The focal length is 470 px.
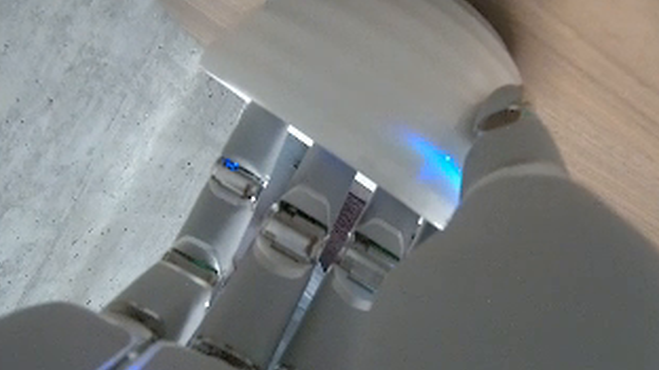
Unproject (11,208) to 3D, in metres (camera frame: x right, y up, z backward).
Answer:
(-0.348, -0.028, -0.548)

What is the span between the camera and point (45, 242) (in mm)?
635

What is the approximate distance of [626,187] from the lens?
0.721 ft

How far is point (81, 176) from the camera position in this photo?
644mm

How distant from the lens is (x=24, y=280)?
0.630 meters

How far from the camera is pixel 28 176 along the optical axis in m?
0.551

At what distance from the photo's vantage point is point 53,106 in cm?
53.9

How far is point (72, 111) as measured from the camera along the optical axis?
1.863 ft

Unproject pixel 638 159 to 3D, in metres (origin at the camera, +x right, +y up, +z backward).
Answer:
(0.130, 0.009, -0.191)

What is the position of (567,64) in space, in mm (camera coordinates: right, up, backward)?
(84, 38, -166)

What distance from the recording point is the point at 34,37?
476mm

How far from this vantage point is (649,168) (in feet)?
0.628
